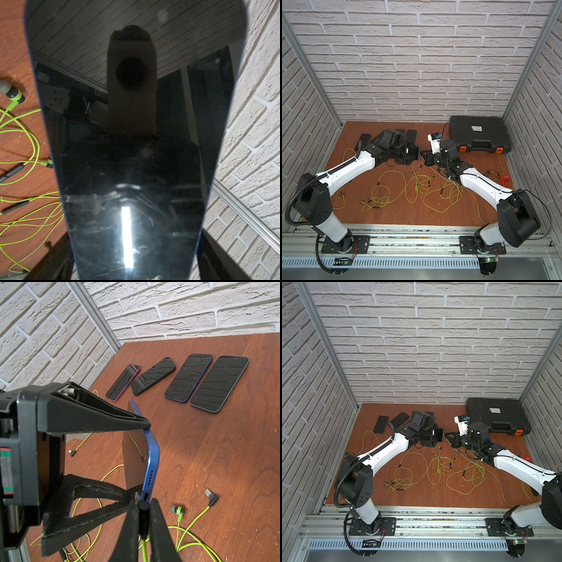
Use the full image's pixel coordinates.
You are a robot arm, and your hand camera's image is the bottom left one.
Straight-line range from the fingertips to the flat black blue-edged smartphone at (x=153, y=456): 3 cm.
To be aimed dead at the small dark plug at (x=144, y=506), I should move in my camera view up.
